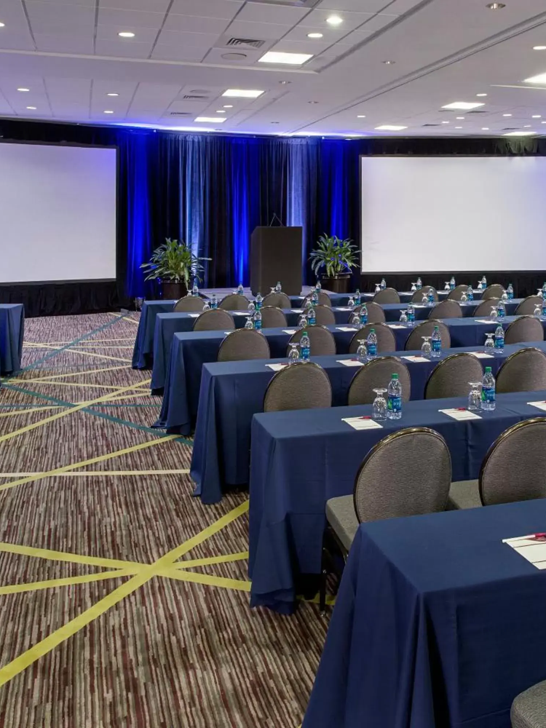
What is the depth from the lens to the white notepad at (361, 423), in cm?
416.0
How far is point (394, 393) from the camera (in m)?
4.344
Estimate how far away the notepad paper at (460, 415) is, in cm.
439.1
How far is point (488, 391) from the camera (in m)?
4.512
